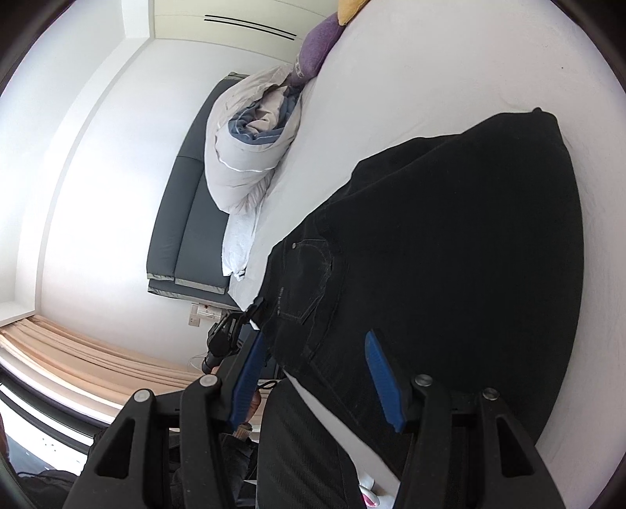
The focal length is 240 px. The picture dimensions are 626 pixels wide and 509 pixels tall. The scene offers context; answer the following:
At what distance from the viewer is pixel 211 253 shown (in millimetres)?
1577

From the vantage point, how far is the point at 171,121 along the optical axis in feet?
4.887

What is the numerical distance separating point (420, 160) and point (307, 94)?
3.049 ft

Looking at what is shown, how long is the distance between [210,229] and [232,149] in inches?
37.50

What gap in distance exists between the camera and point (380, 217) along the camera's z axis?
198mm

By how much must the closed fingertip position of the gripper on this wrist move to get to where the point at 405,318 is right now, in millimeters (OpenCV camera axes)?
(65, -3, 34)

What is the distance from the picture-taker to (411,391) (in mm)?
71

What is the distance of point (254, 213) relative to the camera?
1164 millimetres

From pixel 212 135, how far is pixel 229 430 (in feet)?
3.672

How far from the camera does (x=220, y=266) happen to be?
159.1cm

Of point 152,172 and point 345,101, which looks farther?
point 152,172

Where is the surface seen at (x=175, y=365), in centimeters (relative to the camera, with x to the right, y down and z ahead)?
(-108.6, 72.8, 156.3)

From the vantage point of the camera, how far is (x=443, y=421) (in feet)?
0.173

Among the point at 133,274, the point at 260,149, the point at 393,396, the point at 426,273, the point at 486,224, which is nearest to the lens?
the point at 393,396

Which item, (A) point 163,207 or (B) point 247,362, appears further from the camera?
(A) point 163,207

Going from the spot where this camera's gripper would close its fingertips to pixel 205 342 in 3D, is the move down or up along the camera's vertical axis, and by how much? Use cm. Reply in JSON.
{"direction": "down", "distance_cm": 49.7}

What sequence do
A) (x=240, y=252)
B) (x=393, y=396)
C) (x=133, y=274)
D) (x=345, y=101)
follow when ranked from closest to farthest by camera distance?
(x=393, y=396), (x=345, y=101), (x=240, y=252), (x=133, y=274)

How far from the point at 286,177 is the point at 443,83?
1.951 ft

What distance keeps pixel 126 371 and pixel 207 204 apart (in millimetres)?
1285

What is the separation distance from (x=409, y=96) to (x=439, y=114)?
0.243ft

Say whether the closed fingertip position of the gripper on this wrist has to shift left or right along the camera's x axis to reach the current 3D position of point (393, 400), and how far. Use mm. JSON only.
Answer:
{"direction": "right", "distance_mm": 26}

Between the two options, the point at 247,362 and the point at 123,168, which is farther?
the point at 123,168

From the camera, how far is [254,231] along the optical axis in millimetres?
1139

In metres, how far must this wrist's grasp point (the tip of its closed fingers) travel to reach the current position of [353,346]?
0.095

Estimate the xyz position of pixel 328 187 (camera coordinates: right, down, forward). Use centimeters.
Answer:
(2.3, -13.7, 37.2)

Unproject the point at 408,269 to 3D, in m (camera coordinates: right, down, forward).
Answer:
(0.069, -0.002, 0.169)

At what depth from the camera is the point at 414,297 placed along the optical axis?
15.9 centimetres
